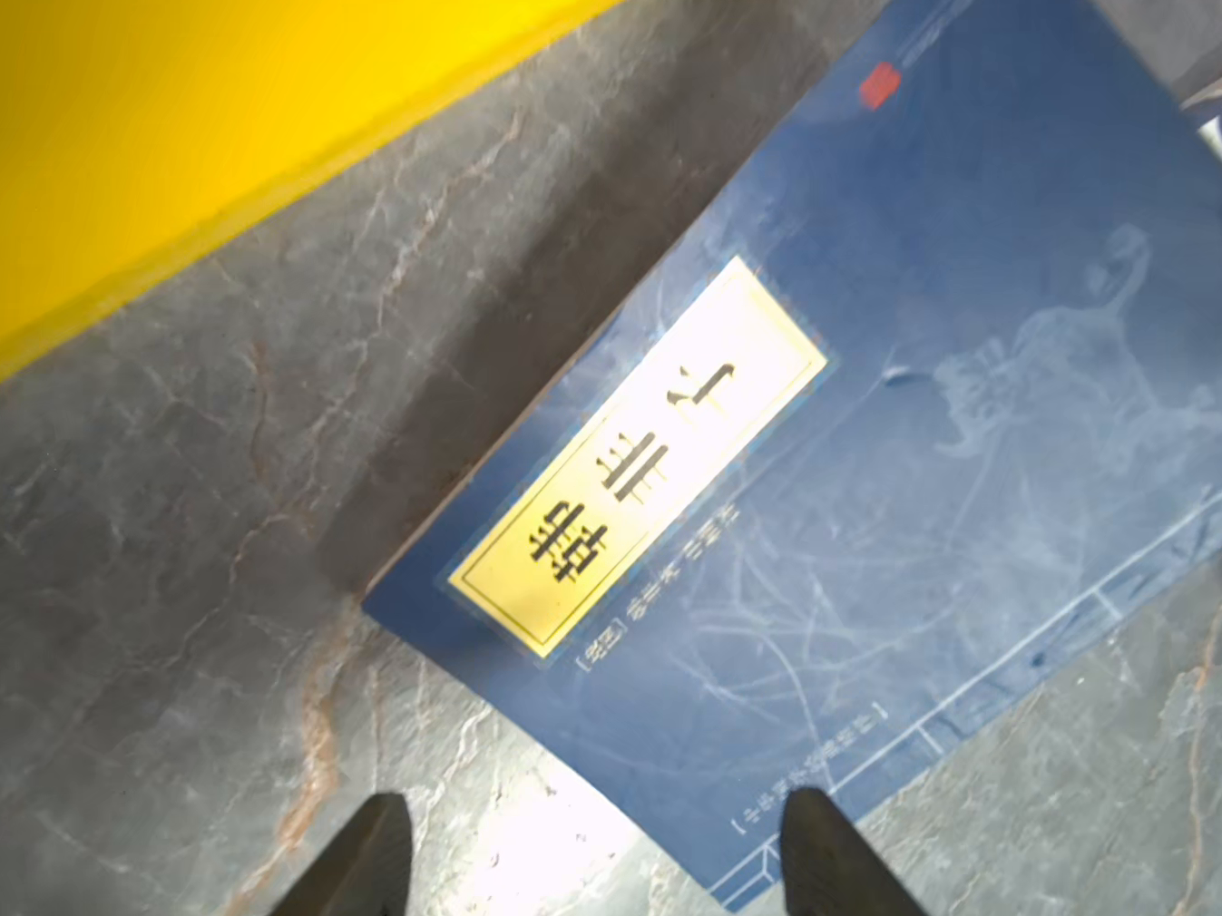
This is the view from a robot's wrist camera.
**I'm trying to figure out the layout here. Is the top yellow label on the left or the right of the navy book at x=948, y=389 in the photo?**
Left

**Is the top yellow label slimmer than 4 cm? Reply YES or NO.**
YES

